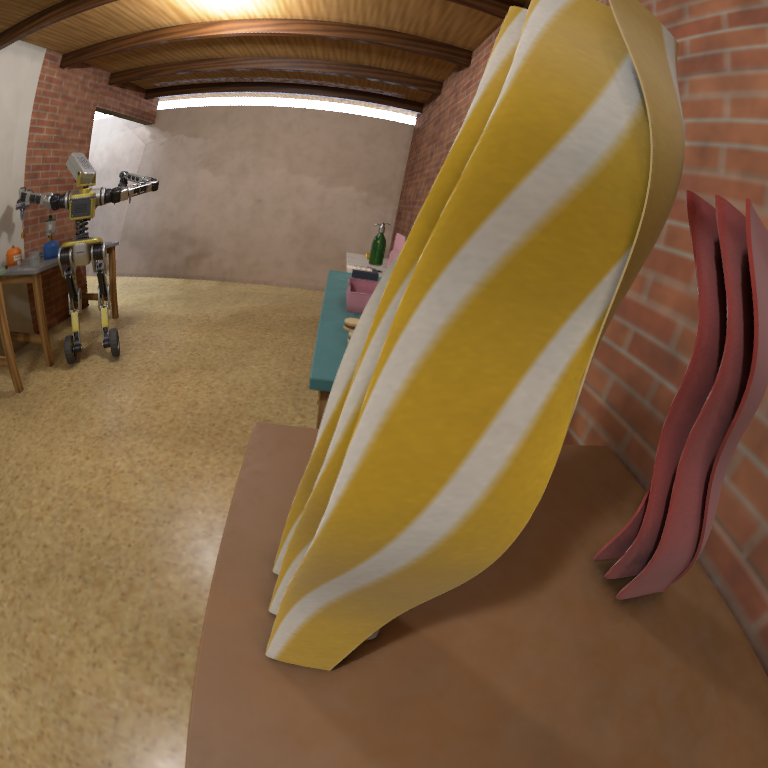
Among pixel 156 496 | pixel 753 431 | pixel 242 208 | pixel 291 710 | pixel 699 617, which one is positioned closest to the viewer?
pixel 291 710

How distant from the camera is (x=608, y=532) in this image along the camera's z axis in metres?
0.448

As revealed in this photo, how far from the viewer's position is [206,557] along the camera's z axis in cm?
103.8

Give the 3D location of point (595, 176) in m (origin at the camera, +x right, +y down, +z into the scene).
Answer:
(0.101, -0.099, 0.127)

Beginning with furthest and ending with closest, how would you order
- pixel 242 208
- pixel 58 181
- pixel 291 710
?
pixel 242 208 > pixel 58 181 > pixel 291 710

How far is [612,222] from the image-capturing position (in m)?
0.137

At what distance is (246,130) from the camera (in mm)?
3226

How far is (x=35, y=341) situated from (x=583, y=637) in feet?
10.129

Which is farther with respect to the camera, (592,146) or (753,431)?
(753,431)

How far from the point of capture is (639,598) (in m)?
0.333

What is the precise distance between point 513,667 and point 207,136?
4.948 metres

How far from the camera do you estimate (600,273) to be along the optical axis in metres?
0.152

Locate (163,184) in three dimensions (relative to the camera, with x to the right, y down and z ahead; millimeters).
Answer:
(-2789, -2524, 3357)

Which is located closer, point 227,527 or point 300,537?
point 300,537

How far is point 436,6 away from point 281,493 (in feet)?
7.954

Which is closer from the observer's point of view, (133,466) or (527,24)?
(527,24)

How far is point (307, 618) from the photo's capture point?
23.3cm

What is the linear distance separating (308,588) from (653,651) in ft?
1.426

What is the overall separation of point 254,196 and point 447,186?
4.393 m

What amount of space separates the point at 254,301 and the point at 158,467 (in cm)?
259.1

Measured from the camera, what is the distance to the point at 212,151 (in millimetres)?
3281

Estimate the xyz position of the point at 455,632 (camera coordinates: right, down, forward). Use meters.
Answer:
(0.074, 0.257, 0.297)

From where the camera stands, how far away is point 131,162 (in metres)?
3.102
